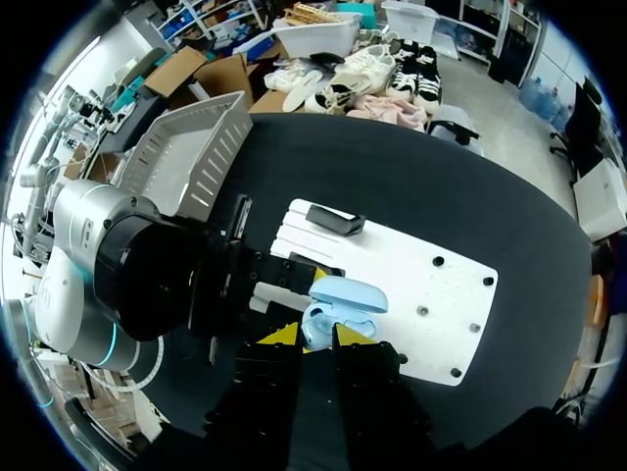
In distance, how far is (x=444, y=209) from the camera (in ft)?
0.776

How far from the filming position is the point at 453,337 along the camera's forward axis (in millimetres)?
192

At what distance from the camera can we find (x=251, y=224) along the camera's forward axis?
0.288 m

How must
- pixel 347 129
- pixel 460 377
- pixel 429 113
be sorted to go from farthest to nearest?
pixel 429 113 → pixel 347 129 → pixel 460 377

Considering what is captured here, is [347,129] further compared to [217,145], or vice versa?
[347,129]

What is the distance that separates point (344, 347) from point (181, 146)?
0.550 m

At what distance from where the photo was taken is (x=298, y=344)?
3.53 inches

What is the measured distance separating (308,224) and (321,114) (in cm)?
21.5

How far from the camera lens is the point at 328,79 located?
59.6 cm

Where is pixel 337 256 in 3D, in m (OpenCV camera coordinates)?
(0.023, 0.012, 0.244)

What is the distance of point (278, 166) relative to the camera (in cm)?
30.3

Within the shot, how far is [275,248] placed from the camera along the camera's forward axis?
262 mm

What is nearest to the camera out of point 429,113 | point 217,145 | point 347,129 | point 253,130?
point 217,145

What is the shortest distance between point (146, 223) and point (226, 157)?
0.278 metres

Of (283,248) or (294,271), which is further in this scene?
(283,248)

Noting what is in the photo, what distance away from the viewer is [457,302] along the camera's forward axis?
20.1 cm

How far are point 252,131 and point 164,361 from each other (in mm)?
477

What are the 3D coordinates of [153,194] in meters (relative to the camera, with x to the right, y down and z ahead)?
(-0.402, -0.126, 0.376)

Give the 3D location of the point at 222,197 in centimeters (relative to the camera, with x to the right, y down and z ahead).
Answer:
(-15.8, -8.1, 31.2)

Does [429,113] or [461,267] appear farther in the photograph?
[429,113]

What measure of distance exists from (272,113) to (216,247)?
0.338 metres

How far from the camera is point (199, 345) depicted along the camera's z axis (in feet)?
0.858

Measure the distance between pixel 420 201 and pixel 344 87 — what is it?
0.506 m
